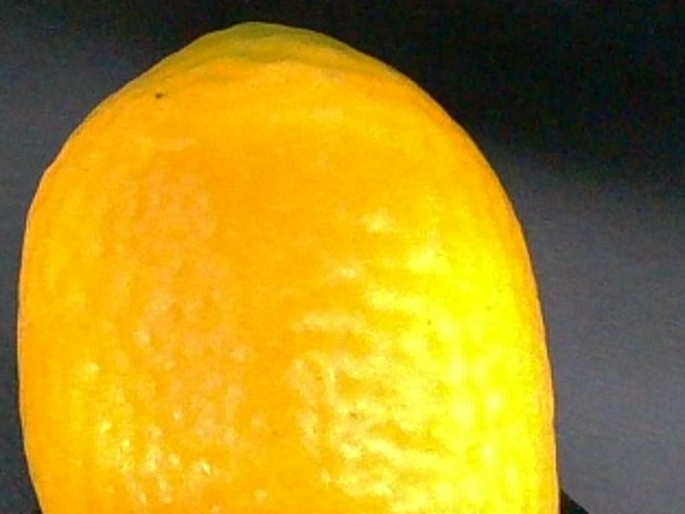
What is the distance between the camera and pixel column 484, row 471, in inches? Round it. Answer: approx. 3 in
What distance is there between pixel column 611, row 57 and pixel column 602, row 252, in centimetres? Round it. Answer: approx. 3 cm
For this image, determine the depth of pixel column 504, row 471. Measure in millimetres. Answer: approx. 73 mm
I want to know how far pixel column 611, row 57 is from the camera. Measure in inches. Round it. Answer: approx. 6 in
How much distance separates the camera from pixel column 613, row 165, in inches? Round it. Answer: approx. 6 in
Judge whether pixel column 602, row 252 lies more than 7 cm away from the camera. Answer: yes
